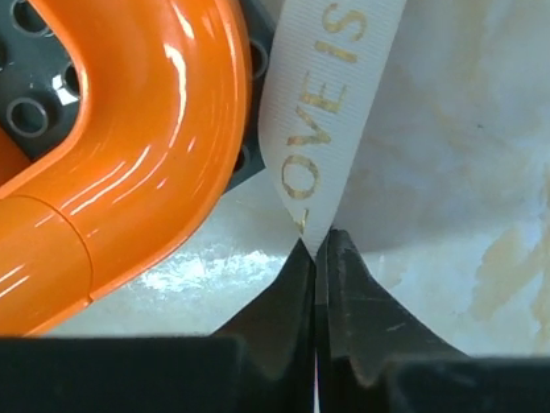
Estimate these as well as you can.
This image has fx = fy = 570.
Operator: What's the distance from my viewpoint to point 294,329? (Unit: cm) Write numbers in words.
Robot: eight centimetres
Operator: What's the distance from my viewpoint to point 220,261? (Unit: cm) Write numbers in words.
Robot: sixteen centimetres
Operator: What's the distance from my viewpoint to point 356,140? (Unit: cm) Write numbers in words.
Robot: thirteen centimetres
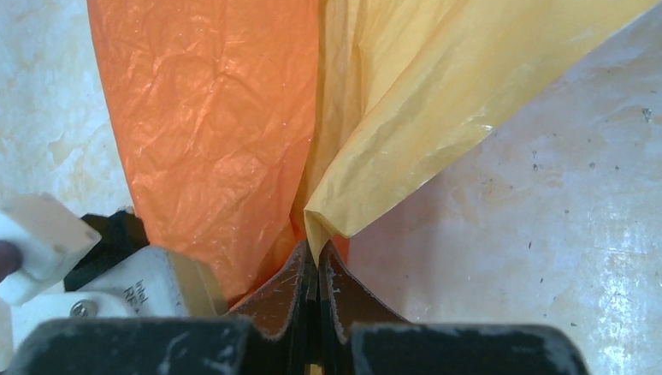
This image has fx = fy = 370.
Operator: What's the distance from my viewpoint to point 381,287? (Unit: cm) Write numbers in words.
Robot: twenty-two centimetres
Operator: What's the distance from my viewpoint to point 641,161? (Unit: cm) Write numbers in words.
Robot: seventeen centimetres
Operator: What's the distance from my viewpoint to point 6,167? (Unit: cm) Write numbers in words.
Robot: forty-one centimetres
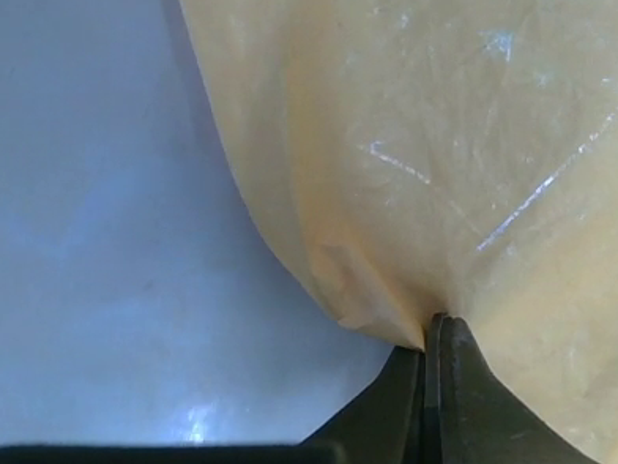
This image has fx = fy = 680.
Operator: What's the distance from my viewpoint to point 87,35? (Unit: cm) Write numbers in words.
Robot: ten centimetres
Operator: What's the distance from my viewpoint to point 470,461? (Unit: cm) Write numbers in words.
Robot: seven centimetres
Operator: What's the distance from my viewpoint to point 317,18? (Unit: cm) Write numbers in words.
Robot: eleven centimetres
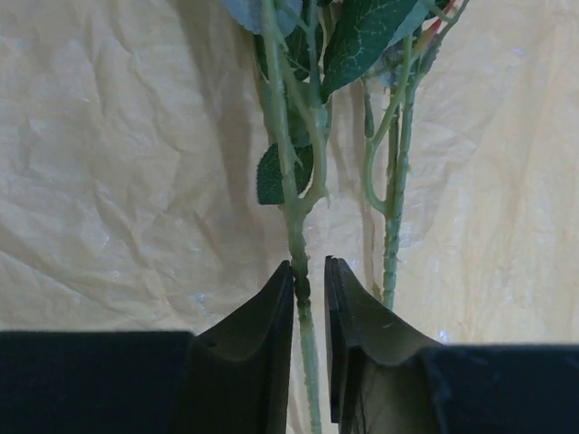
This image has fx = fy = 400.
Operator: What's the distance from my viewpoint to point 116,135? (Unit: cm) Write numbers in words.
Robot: thirteen centimetres
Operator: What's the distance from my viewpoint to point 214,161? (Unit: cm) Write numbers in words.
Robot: fourteen centimetres
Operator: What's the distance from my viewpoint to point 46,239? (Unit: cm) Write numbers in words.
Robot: thirteen centimetres
